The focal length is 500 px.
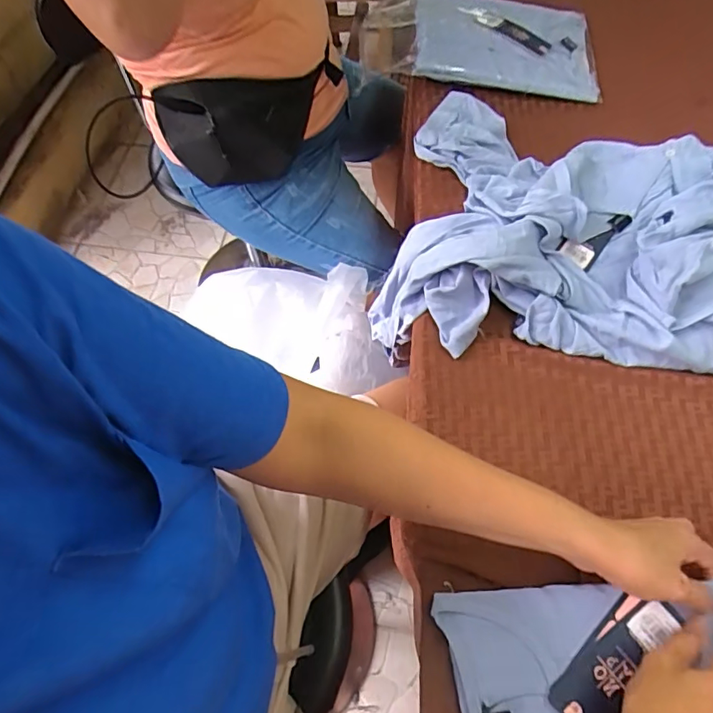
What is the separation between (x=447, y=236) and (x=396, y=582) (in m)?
0.76

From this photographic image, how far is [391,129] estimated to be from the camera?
3.355 ft

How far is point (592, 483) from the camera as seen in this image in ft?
1.59

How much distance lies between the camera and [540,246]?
22.21 inches

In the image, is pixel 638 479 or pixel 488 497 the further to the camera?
pixel 638 479

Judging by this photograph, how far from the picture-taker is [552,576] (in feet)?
1.40

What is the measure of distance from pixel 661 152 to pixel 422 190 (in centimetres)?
29.1

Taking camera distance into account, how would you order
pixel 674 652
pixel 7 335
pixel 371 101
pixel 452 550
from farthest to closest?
1. pixel 371 101
2. pixel 452 550
3. pixel 674 652
4. pixel 7 335

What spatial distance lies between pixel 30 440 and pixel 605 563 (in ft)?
1.23

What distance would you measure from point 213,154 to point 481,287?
1.453 ft

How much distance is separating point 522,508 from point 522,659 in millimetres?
139

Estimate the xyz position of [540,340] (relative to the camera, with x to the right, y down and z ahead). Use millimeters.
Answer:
(201, -18, 541)

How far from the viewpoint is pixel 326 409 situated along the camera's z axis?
364 millimetres

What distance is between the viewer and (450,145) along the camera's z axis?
25.21 inches

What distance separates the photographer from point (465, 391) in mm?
543

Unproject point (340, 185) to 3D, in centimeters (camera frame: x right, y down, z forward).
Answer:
(-2.8, -30.0, 87.0)

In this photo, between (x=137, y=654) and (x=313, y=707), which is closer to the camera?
(x=137, y=654)

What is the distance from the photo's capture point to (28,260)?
0.764 ft

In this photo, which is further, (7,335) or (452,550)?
(452,550)

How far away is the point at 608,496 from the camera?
18.89 inches

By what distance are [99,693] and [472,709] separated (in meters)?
0.29

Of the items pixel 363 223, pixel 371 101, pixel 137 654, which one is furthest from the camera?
pixel 371 101

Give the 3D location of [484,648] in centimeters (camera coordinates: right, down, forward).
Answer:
(10.7, 24.3, 40.9)
